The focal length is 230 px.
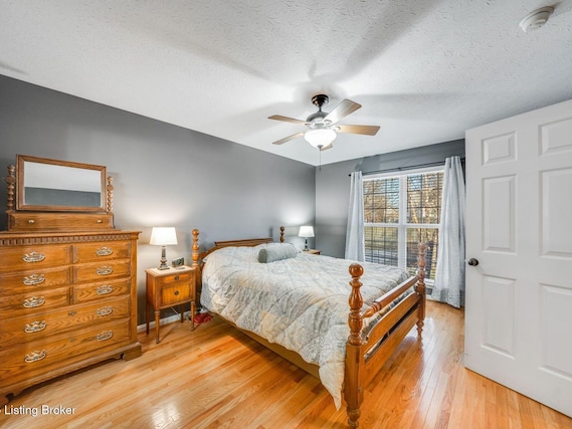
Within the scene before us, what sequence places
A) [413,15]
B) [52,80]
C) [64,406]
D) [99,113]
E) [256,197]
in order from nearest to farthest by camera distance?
[413,15] → [64,406] → [52,80] → [99,113] → [256,197]

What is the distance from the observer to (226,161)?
3.60 meters

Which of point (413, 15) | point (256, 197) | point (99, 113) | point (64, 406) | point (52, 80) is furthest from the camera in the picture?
point (256, 197)

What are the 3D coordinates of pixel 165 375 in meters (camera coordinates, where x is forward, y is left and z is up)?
(1.97, 1.02, -1.36)

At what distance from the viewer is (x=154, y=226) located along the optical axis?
2.86 m

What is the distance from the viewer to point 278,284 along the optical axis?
6.96ft

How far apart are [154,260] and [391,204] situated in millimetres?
3935

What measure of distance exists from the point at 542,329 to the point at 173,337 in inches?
128

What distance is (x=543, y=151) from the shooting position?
5.50 ft

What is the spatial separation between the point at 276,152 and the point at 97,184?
2688 millimetres

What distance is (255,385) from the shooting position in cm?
186

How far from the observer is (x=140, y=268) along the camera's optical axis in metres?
2.77

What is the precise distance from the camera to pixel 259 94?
7.38ft

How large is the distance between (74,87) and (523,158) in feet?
12.7

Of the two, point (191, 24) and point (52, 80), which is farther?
point (52, 80)

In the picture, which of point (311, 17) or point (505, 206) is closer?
point (311, 17)

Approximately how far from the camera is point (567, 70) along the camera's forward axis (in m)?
1.89

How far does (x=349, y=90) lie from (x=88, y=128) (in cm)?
266

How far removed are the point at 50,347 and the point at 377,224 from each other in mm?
4553

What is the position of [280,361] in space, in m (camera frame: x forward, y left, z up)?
(2.20, 0.05, -1.38)

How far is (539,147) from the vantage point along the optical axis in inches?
66.6

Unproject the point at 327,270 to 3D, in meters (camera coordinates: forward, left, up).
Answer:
(2.73, -0.48, -0.66)
